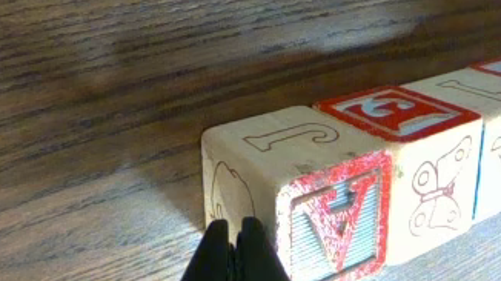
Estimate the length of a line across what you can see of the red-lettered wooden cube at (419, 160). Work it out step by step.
Actual span: about 4.0 cm
Edges: (386, 87), (454, 236)
Apparent span = sqrt((454 - 386)^2 + (236 - 87)^2) = 164 px
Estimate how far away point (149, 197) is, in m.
0.112
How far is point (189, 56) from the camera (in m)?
0.109
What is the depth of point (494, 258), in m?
0.193
